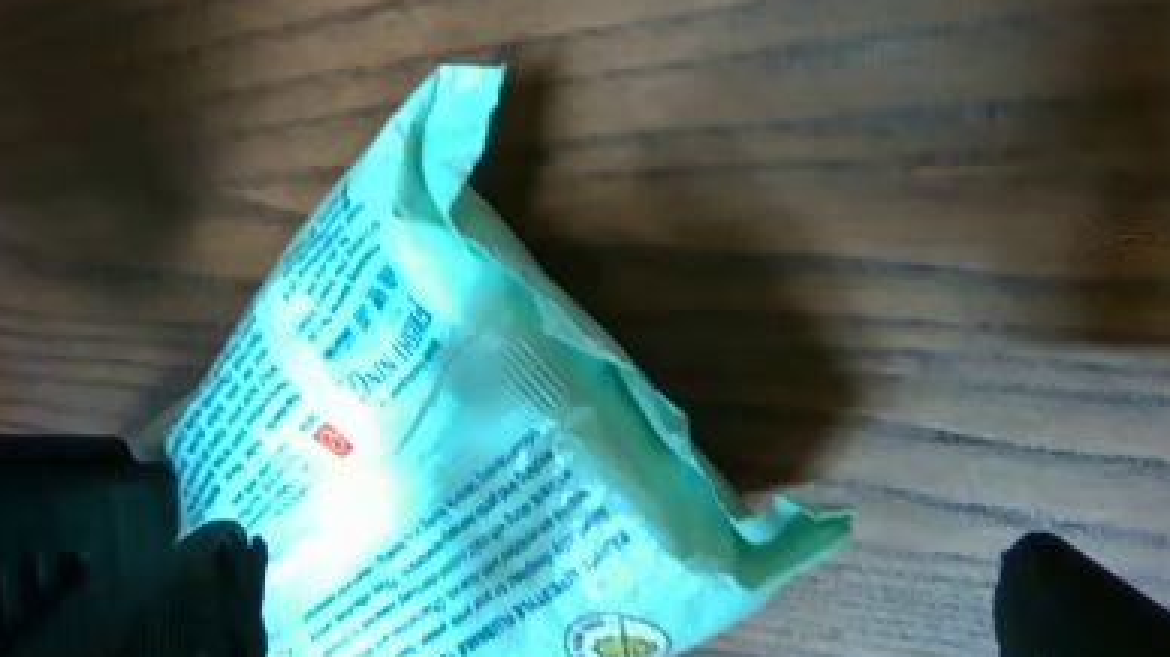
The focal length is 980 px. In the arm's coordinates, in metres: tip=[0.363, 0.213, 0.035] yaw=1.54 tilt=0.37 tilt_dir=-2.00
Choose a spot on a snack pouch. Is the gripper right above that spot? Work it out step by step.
Snack pouch: pixel (432, 435)
Where the gripper would land: (709, 489)
Offset right in the image ≈ -0.034 m
Offset up in the image ≈ 0.002 m
Image right, in the arm's axes = (cos(yaw), sin(yaw)) = (cos(1.54), sin(1.54)) = (0.031, 1.000)
Image up, in the arm's axes = (-sin(yaw), cos(yaw)) = (-1.000, 0.031)
Move = offset right × image right + offset up × image up = -0.034 × (0.031, 1.000) + 0.002 × (-1.000, 0.031) = (-0.003, -0.034) m
New position = tip + move = (0.363, 0.213) + (-0.003, -0.034) = (0.360, 0.179) m
Distance to move = √((-0.003)² + (-0.034)²) = 0.034 m
Lined up (within 0.02 m)? 0.034 ≥ 0.02, so no
